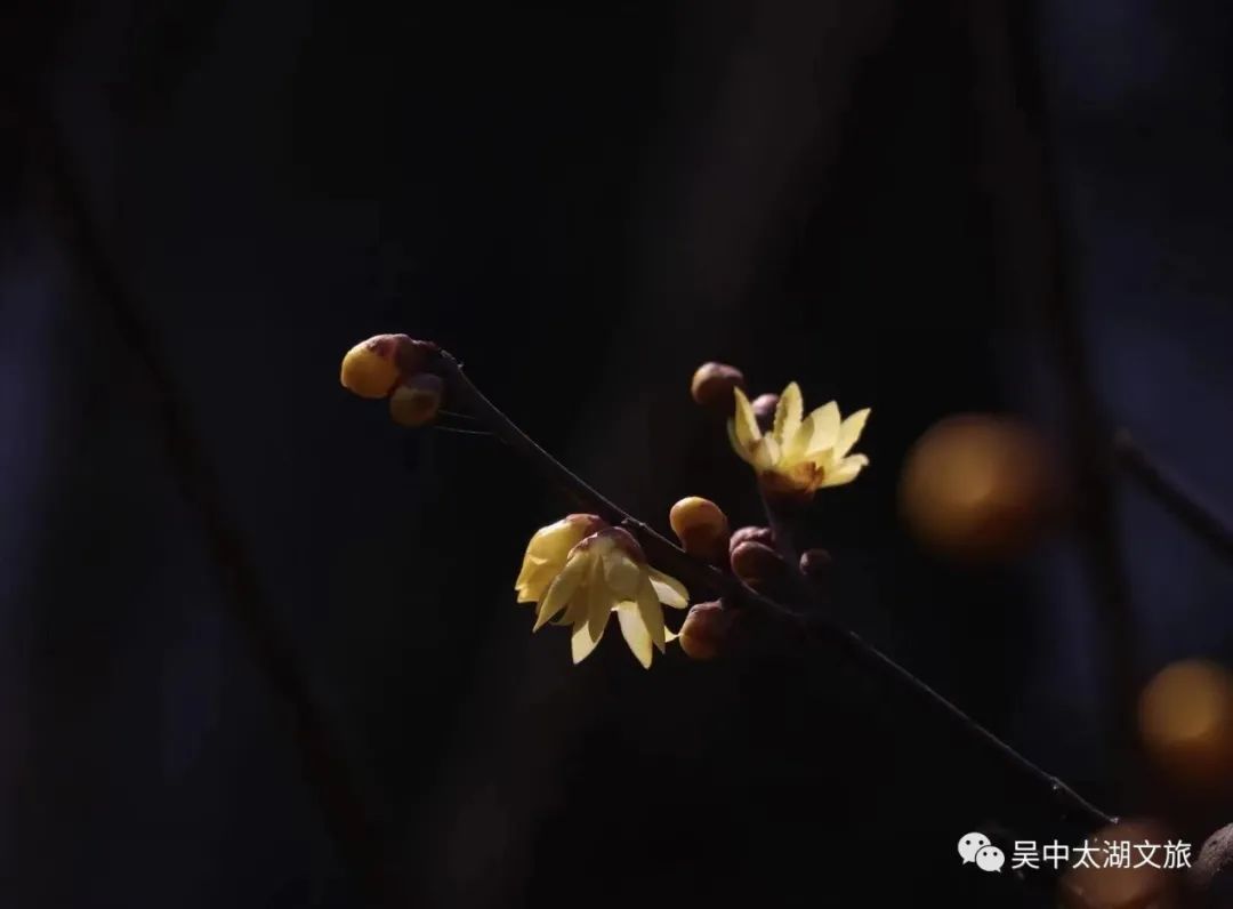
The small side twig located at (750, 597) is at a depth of 23.8 cm.
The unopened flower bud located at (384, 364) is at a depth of 24.1 cm.
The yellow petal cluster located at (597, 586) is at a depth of 25.3 cm.
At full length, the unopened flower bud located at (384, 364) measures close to 1.3 cm.
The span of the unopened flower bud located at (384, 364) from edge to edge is 0.7 cm.
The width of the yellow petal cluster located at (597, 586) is 2.4 cm.
